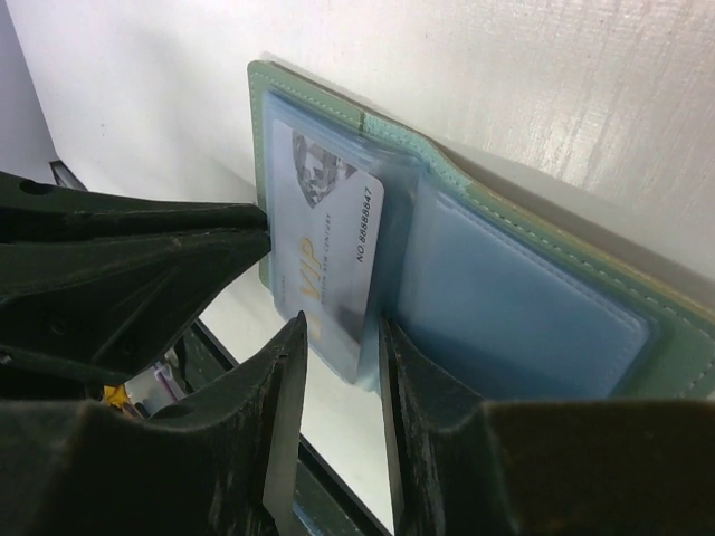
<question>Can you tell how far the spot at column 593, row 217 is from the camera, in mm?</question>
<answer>91</answer>
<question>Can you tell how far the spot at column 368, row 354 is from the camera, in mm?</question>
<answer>152</answer>
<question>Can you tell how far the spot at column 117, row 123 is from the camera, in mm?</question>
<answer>311</answer>
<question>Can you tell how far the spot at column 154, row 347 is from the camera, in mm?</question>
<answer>179</answer>
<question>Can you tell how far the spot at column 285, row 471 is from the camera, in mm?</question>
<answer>102</answer>
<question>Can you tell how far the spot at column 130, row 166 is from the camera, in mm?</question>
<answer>325</answer>
